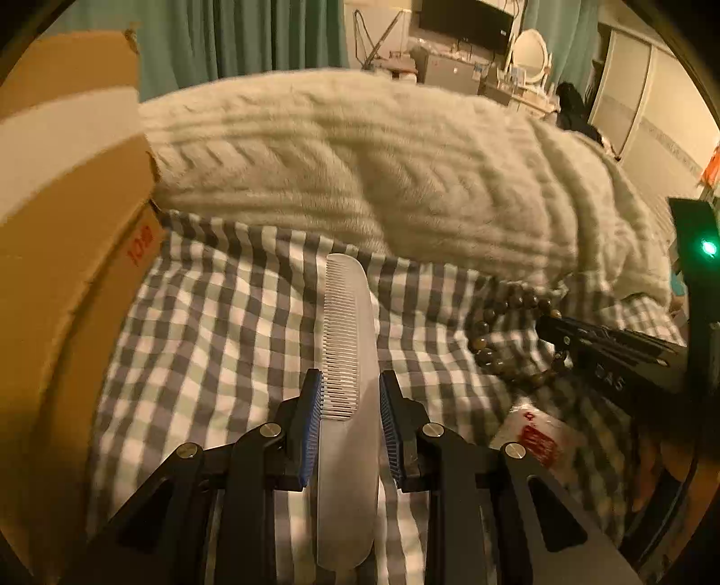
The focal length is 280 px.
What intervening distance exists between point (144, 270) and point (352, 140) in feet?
0.503

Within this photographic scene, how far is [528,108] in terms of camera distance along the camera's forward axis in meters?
1.213

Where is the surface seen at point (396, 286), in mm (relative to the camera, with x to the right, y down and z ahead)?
(32, -15, 188)

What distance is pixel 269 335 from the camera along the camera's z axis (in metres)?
0.159

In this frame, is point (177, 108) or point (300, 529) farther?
point (177, 108)

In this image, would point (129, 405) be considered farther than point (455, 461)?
Yes

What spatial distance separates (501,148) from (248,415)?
256 millimetres

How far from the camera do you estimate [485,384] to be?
0.173 m

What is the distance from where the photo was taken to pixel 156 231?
0.477 ft

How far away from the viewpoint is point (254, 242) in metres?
0.164

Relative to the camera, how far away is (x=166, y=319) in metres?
0.132

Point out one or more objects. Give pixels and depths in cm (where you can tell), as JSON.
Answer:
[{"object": "cardboard box", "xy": [58, 252]}, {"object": "green curtain", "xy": [252, 37]}, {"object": "pale translucent comb", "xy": [348, 360], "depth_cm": 12.6}, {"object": "thick cream knitted blanket", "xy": [370, 170], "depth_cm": 16.1}, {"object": "grey checked sheet", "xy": [216, 342], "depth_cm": 14.3}]

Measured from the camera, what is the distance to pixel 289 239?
165 mm

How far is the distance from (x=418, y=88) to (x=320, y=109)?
9.7 centimetres

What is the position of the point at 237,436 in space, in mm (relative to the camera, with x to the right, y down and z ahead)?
(-52, 59, 111)

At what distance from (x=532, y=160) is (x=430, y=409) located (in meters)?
0.218

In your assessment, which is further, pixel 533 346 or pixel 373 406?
pixel 533 346

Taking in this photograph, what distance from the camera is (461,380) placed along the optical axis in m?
0.172
